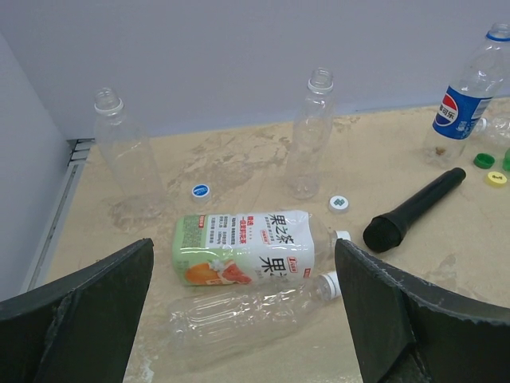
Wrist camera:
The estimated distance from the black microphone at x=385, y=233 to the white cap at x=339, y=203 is 3.8 in.
